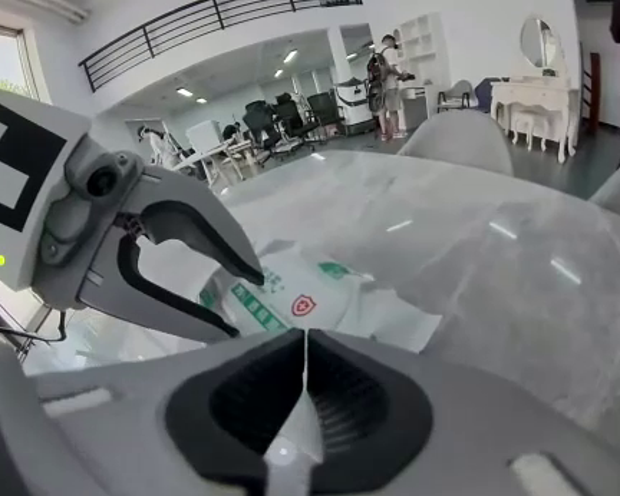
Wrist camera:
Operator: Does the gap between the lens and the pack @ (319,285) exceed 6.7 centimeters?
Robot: Yep
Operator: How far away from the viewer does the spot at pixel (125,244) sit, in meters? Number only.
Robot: 0.11
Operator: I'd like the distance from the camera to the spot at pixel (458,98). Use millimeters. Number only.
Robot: 2527
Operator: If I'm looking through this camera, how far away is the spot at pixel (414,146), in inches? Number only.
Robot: 22
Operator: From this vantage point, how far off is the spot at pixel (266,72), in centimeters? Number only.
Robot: 465
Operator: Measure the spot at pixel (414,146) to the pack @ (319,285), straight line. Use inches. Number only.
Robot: 24
